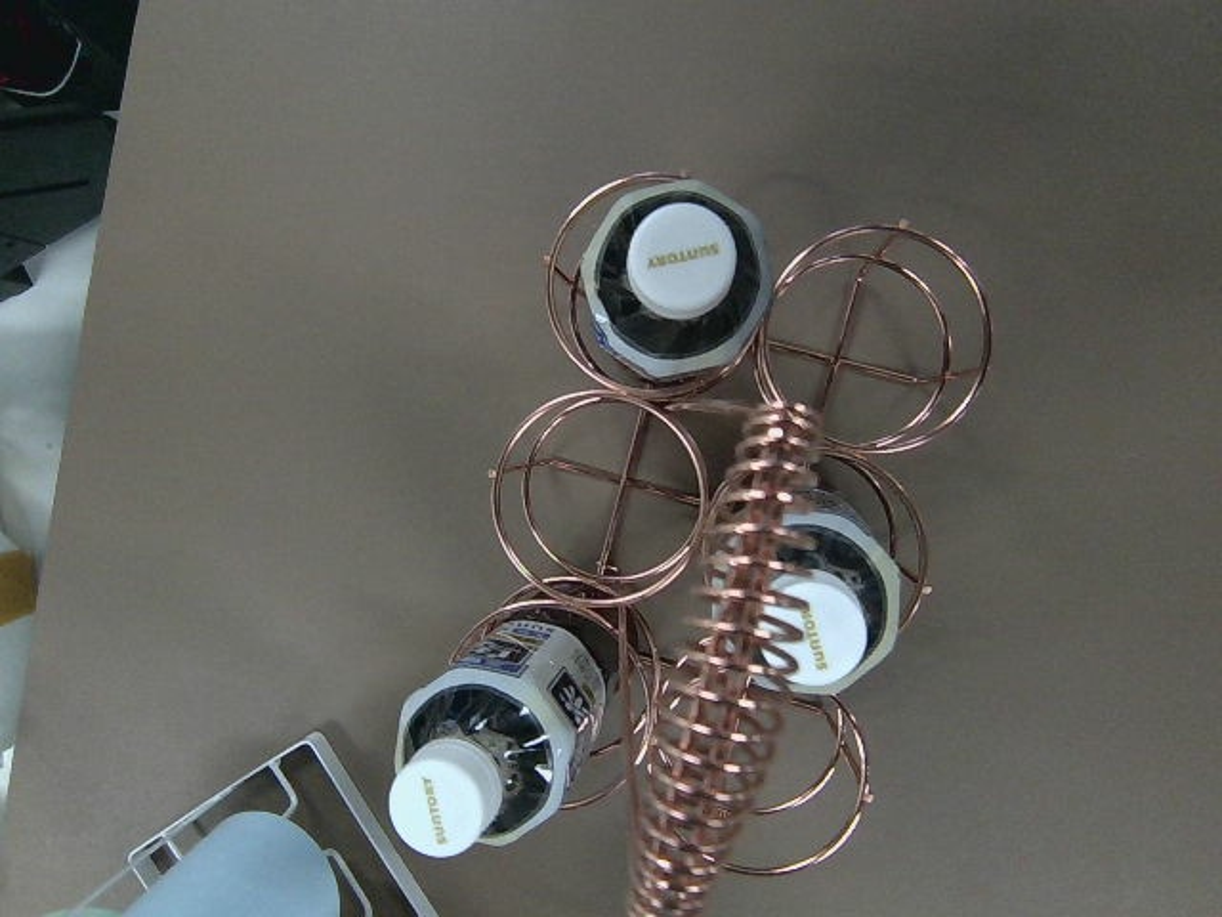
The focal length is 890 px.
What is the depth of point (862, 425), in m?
0.452
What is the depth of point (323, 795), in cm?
48.9
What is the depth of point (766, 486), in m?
0.280
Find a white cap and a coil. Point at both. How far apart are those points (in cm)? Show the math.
White cap: pixel (447, 791), depth: about 29.7 cm
Coil: pixel (715, 730), depth: about 28.9 cm
Offset in the image plane: about 9.1 cm
Depth offset = 29.7 - 28.9 = 0.8 cm
Straight-line distance = sqrt(offset in the image plane^2 + depth offset^2) = sqrt(9.1^2 + 0.8^2) = 9.1 cm
